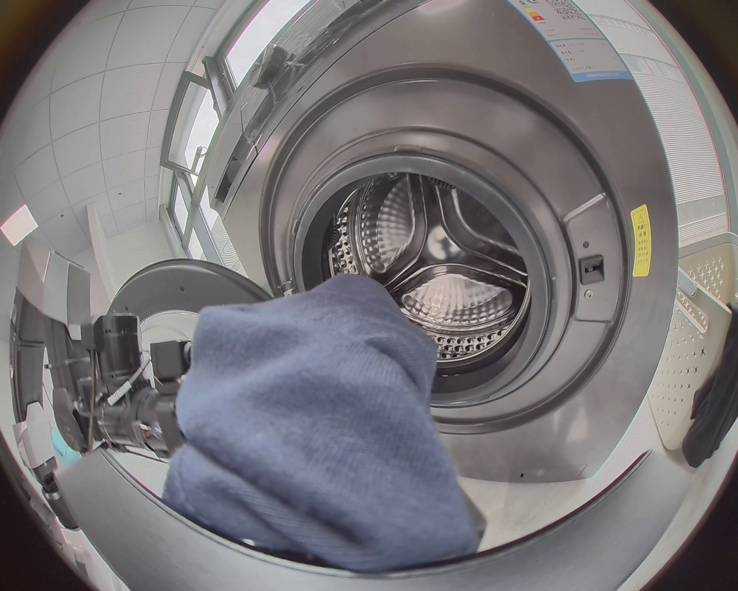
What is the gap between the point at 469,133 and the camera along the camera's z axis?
0.112 metres

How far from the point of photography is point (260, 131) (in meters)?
0.182

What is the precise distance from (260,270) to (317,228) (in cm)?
15.6

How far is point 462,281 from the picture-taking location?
0.449m

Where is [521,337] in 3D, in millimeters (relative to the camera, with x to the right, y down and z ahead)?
(165, 46, 182)

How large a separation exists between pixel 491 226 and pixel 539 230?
0.954ft

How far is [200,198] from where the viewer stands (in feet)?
5.827

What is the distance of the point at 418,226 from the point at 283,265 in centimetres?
30.3

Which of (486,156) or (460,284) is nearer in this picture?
(486,156)

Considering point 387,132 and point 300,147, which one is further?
point 300,147

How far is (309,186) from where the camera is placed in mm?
204

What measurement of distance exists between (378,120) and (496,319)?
45.1 centimetres

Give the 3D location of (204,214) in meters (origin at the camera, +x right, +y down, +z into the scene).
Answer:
(-2.019, -0.979, 1.902)

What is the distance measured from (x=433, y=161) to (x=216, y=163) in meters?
0.366

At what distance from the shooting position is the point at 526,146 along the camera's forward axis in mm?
95

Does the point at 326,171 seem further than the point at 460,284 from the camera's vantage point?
No

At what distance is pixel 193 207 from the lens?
1.885 m

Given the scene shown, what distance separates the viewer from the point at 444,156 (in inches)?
4.95

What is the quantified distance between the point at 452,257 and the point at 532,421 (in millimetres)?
351

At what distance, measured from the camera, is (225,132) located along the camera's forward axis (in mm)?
216

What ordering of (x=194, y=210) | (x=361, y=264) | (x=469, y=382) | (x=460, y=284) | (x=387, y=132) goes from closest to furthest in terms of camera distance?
1. (x=387, y=132)
2. (x=469, y=382)
3. (x=460, y=284)
4. (x=361, y=264)
5. (x=194, y=210)

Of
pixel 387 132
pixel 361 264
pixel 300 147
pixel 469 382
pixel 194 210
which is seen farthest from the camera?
pixel 194 210

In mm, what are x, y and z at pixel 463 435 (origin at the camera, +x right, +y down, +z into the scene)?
(146, 219, 254)
